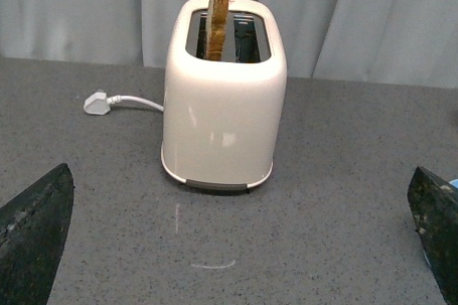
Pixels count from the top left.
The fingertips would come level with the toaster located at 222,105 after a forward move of 27 centimetres.
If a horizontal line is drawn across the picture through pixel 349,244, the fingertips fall above it.
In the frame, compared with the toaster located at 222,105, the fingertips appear lower.
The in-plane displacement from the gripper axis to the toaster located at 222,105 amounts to 1 centimetre right and 13 centimetres down.
